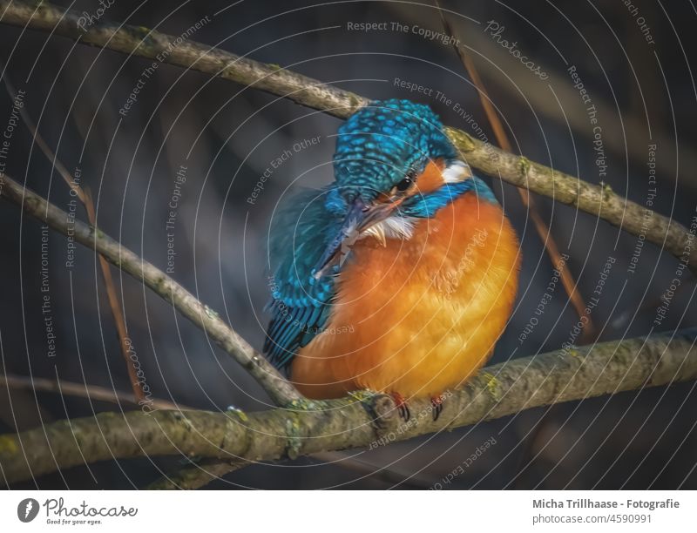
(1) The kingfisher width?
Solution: 8.1cm
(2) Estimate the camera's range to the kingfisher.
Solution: 39.8cm
